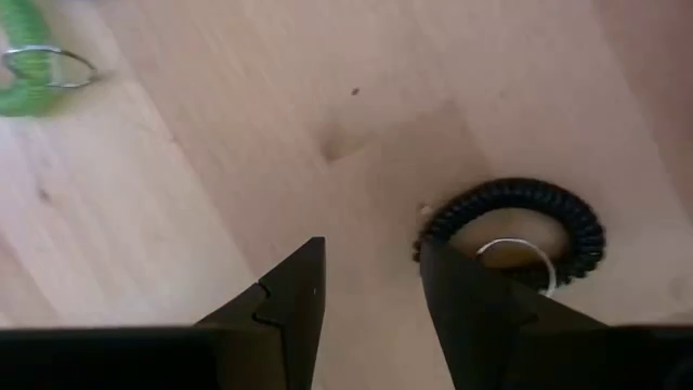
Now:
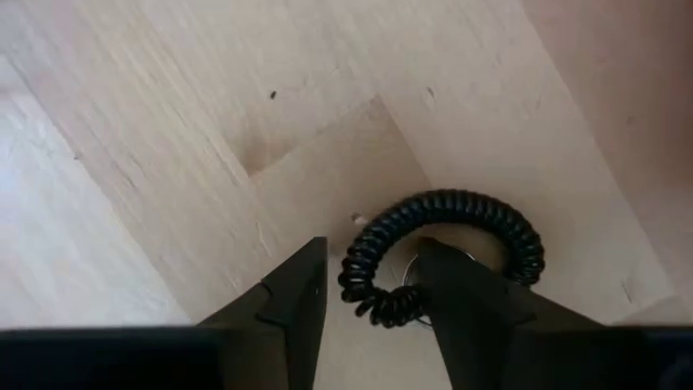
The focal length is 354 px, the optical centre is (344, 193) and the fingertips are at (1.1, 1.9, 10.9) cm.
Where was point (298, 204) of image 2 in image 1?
[370, 191]
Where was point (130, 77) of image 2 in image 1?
[227, 70]
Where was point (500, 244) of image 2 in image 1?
[564, 230]
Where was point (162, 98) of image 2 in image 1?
[255, 90]
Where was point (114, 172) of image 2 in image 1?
[205, 154]
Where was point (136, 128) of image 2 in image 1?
[228, 116]
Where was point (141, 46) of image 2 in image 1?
[240, 43]
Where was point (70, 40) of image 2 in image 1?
[177, 35]
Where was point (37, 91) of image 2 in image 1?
[145, 79]
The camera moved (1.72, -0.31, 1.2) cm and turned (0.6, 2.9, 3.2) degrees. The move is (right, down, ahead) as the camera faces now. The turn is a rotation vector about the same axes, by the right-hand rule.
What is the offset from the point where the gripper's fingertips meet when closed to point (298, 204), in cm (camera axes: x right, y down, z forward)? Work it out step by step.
Match in image 1: (370, 191)
Lens distortion: small
Corrected for the turn = (370, 191) rotated by (-0.6, -2.9, -3.2) degrees = (352, 194)
Disparity in x = 352 - 298 = 54 px
Pixels from centre = 352 - 344 = 8 px
Depth = (focal length * move right - pixels from centre * move ahead) / disparity = (354 * 1.72 - 8 * 1.2) / 54 = (608.88 - 9.6) / 54 = 599.28 / 54 = 11.1 cm
Right of the camera = (x - centre x) * depth / focal length = (298 - 344) * 11.1 / 354 = -1.4 cm
Down from the camera = (y - centre y) * depth / focal length = (204 - 193) * 11.1 / 354 = 0.3 cm
Offset = (right, down, depth) - fingertips = (-1.4, 0.3, 11.1) - (1.1, 1.9, 10.9) = (-2.5, -1.6, 0.2) cm
Would closing now pinch that exact spot? maybe
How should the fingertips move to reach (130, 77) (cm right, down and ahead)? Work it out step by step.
Match in image 1: (227, 70)
Lens distortion: small
Corrected for the turn = (227, 70) rotated by (-0.6, -2.9, -3.2) degrees = (200, 79)
Disparity in x = 200 - 130 = 70 px
Pixels from centre = 200 - 344 = -144 px
Depth = (focal length * move right - pixels from centre * move ahead) / disparity = (354 * 1.72 - (-144) * 1.2) / 70 = (608.88 - (-172.8)) / 70 = 781.68 / 70 = 11.2 cm
Right of the camera = (x - centre x) * depth / focal length = (130 - 344) * 11.2 / 354 = -6.8 cm
Down from the camera = (y - centre y) * depth / focal length = (77 - 193) * 11.2 / 354 = -3.7 cm
Offset = (right, down, depth) - fingertips = (-6.8, -3.7, 11.2) - (1.1, 1.9, 10.9) = (-7.9, -5.6, 0.3) cm
Would closing now pinch that exact spot? no
